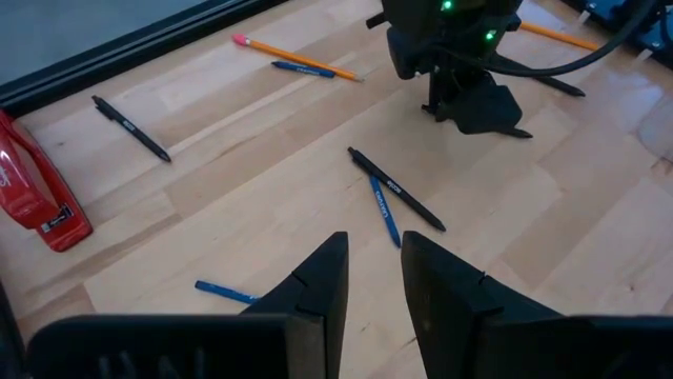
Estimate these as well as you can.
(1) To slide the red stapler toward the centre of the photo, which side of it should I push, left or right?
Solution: left
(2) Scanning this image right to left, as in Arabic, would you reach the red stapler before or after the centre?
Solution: after
